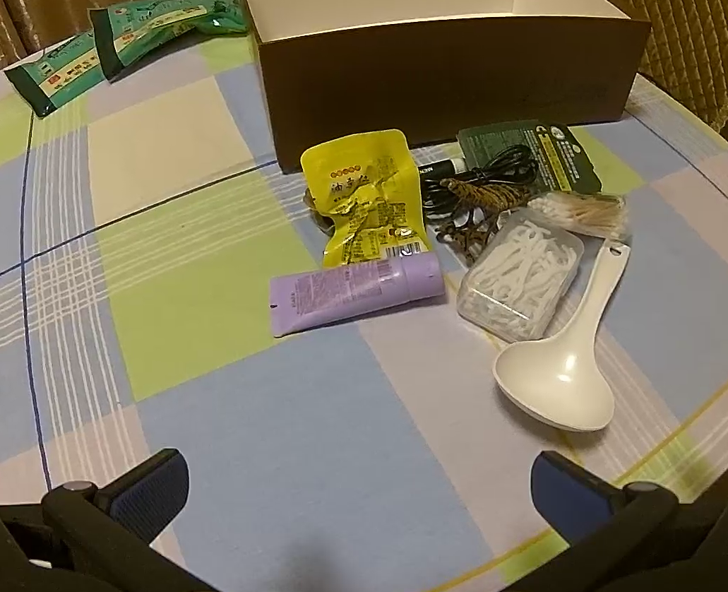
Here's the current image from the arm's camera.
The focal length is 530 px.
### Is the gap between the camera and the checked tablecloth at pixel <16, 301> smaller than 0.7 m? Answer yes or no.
yes

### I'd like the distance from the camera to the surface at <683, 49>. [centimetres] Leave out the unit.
77.2

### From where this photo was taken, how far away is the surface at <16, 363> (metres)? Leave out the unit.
0.313

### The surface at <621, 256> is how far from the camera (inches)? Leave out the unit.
13.6

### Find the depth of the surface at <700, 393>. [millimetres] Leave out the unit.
286

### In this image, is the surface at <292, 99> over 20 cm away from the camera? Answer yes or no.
yes

